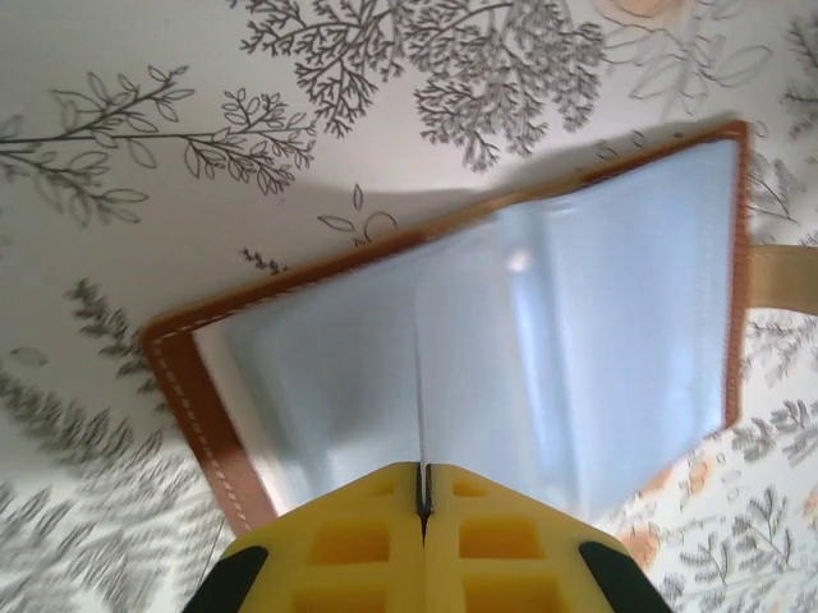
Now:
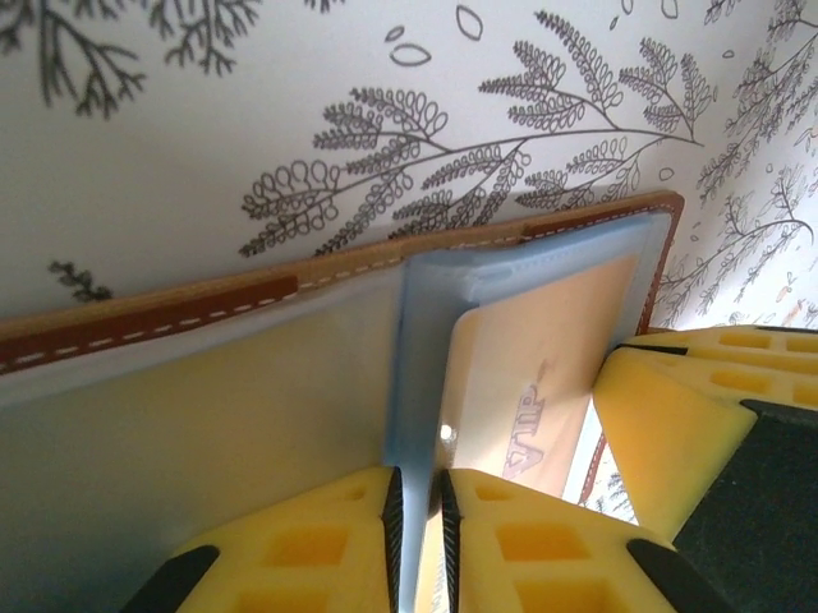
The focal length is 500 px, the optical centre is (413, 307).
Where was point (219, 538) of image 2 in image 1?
on the gripper
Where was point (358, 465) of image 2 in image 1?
moved
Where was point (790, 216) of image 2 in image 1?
out of view
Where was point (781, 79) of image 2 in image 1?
out of view
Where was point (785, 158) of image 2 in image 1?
out of view
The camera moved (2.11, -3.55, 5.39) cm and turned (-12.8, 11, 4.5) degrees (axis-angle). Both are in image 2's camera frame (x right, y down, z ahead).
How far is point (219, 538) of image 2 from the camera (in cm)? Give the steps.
Match in image 1: it moves with the camera, so can't triangulate
Depth ≈ 6.6 cm
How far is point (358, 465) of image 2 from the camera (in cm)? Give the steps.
Match in image 1: it moved, so can't triangulate
Depth ≈ 9.0 cm
